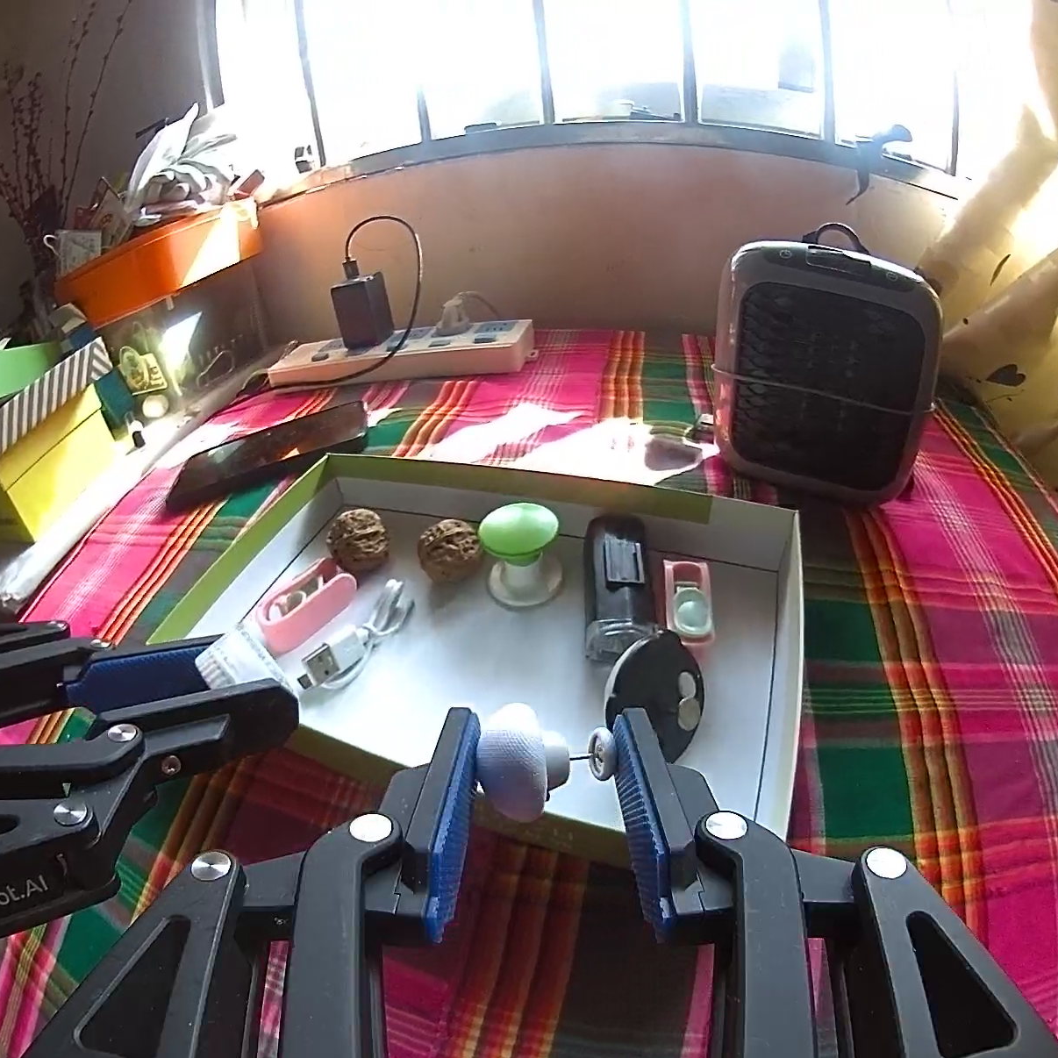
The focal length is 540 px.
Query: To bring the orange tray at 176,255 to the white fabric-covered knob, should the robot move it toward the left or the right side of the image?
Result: right
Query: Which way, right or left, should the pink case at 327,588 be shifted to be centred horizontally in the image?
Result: right
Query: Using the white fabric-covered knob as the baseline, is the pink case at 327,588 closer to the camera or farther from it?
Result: farther
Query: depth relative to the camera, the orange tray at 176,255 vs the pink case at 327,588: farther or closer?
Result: farther
